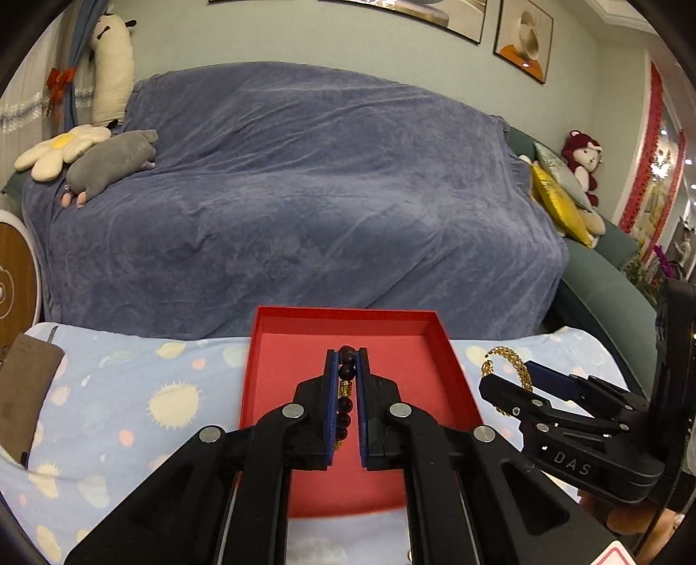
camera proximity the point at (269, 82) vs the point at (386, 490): The point at (386, 490)
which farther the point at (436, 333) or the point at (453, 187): The point at (453, 187)
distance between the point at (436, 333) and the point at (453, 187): 0.865 metres
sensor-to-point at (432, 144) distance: 1.042 metres
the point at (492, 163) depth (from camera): 1.099 metres
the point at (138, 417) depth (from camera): 0.207 metres
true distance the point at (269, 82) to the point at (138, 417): 1.259 metres
